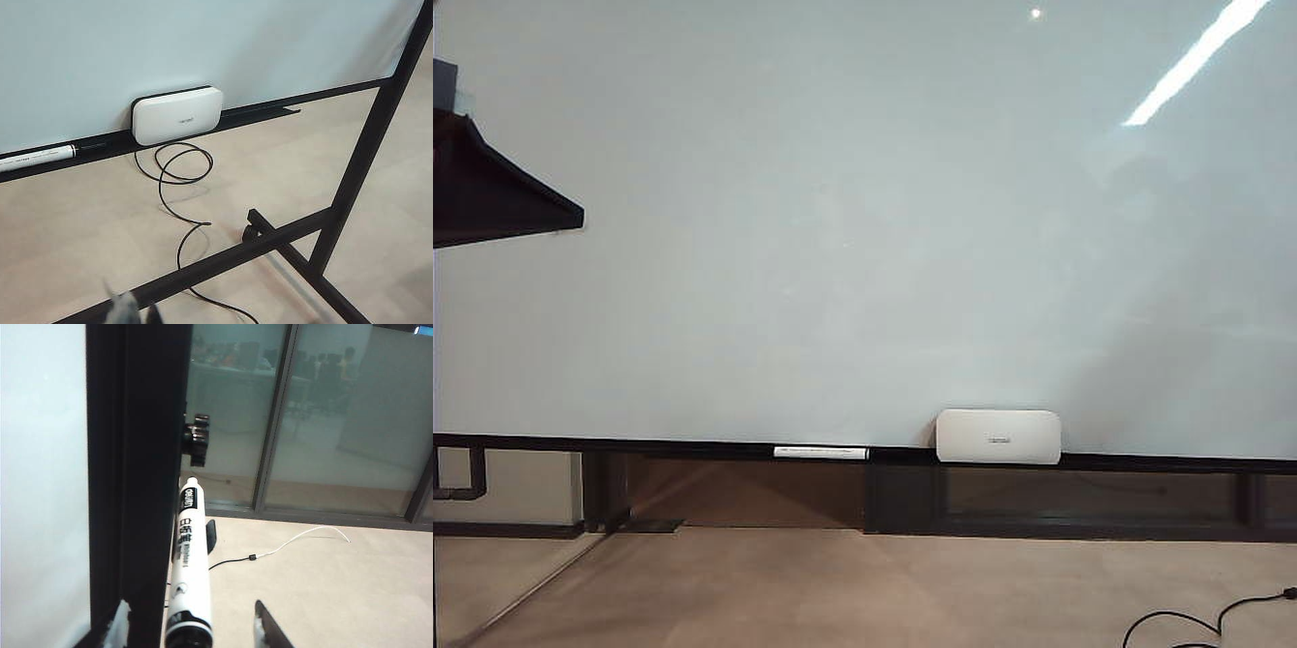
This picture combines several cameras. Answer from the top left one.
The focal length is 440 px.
Checking alignment with the board @ [107, 7]: does the arm go left or right? Answer in a sentence.
Answer: The board @ [107, 7] is positioned to the gripper's left.
Robot, how far forward along the approach axis is the board @ [107, 7] from your fingertips? Roughly is fine. Answer in a sentence.
Answer: The remaining forward travel before the fingers are even with the board @ [107, 7] is 412 mm.
